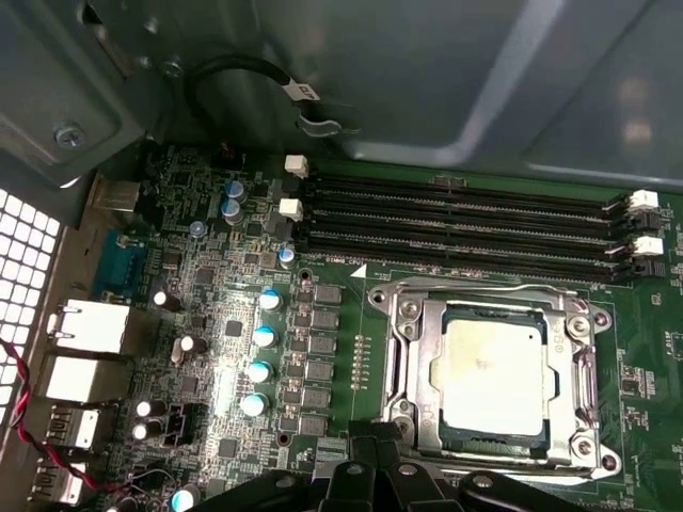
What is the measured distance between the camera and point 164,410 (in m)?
0.16

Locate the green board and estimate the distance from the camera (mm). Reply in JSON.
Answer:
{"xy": [215, 321], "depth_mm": 176}

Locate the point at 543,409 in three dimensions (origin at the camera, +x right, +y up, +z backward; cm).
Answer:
(7.8, -5.7, -16.2)

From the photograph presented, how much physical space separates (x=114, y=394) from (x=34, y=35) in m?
0.12

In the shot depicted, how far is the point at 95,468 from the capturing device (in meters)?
0.15

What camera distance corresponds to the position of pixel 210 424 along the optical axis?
0.17m

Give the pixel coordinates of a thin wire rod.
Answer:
(485,289)

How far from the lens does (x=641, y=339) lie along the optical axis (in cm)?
17.6

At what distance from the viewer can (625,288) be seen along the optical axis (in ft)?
0.60

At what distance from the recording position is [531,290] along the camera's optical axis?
17.8 centimetres

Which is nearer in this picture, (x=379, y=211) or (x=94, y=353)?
(x=94, y=353)

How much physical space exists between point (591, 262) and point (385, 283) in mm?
90

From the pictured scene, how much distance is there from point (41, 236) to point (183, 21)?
0.274 feet

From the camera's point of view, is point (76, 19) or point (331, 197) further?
point (331, 197)

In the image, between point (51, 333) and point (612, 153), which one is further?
point (612, 153)

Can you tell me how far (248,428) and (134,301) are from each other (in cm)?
7.1

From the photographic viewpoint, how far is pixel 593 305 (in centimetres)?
17.9

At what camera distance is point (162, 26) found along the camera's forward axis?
0.13 meters

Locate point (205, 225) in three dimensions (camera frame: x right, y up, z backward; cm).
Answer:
(-6.0, 1.6, -18.7)
